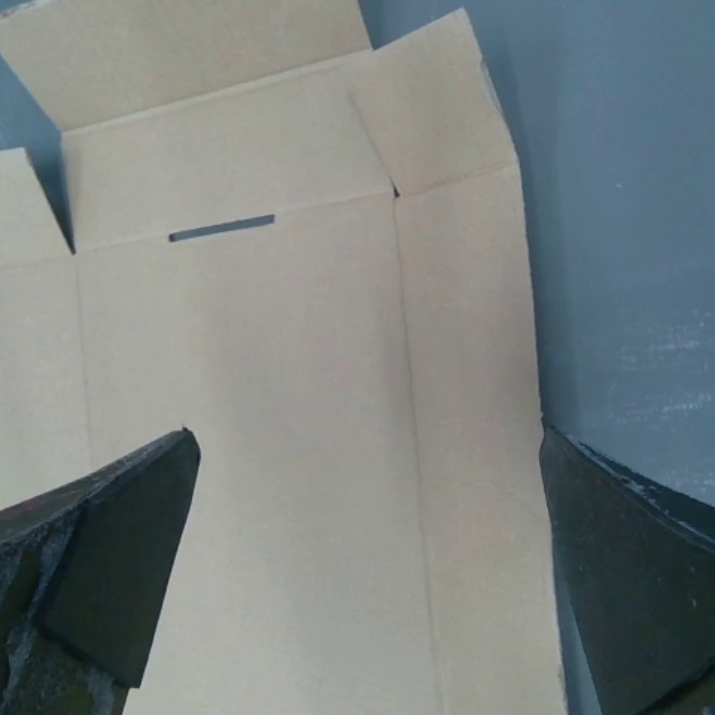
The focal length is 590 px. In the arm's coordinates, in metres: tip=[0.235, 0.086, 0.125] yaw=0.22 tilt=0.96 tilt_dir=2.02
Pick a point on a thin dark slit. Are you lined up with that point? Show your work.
Thin dark slit: pixel (258, 222)
Spot straight below the gripper: (450, 420)
Gap right in the picture ≈ -0.094 m
Gap up in the picture ≈ 0.094 m
Picture right, in the arm's axes = (cos(yaw), sin(yaw)) = (cos(0.22), sin(0.22)) = (0.976, 0.218)
Picture up, in the arm's axes = (-sin(yaw), cos(yaw)) = (-0.218, 0.976)
Move = gap right × picture right + gap up × picture up = -0.094 × (0.976, 0.218) + 0.094 × (-0.218, 0.976) = (-0.112, 0.071) m
Target = tip + move = (0.235, 0.086) + (-0.112, 0.071) = (0.123, 0.157) m
Length of the move = √((-0.112)² + 0.071²) = 0.133 m
Lined up (within 0.02 m)? 0.133 ≥ 0.02, so no
